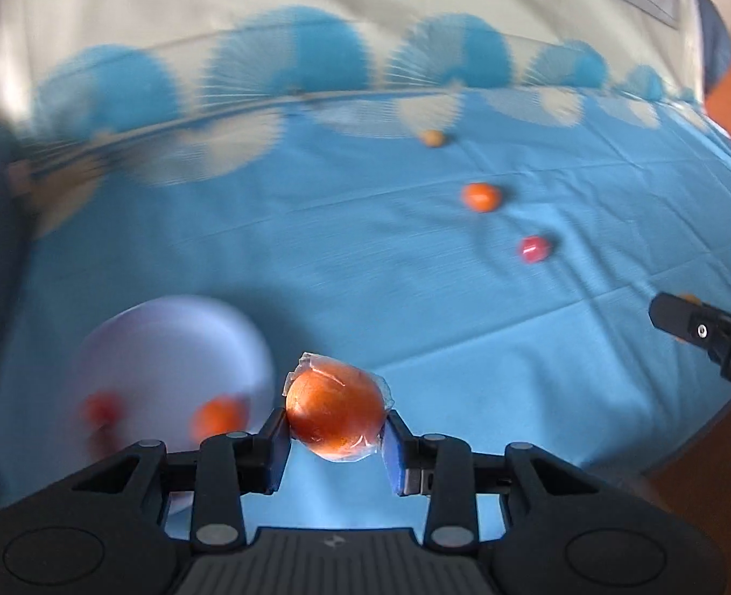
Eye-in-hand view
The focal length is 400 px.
### Is the blue tablecloth at (349, 264) or is the wrapped orange fruit at (334, 417) the farther one from the camera?
The blue tablecloth lies farther out.

### What's the straight distance from pixel (357, 466) over to the blue tablecloth at (349, 264)?
About 8.0 inches.

### Give the depth of the small tan fruit at (433, 137) relative to the camera.
About 20.8 inches from the camera.

### Pixel (357, 466) closer than the white bowl at (161, 350)?
yes

### How far does the camera sit from pixel (311, 211)?
Roughly 18.0 inches from the viewpoint.

### pixel (486, 237) further from lens than pixel (135, 406)
yes

### How far would I have to move to get from the wrapped orange fruit at (334, 417) to pixel (81, 142) in a straight line?
Best guess: 24.0 inches.

